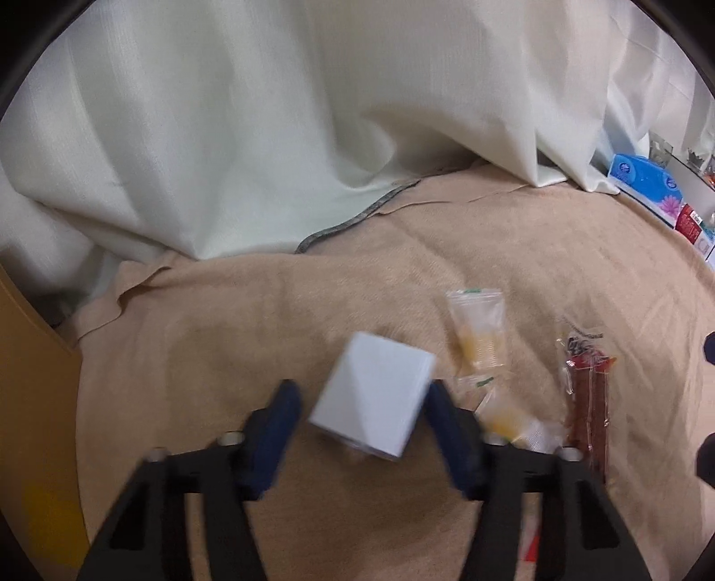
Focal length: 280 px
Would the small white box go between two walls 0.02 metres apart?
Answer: No
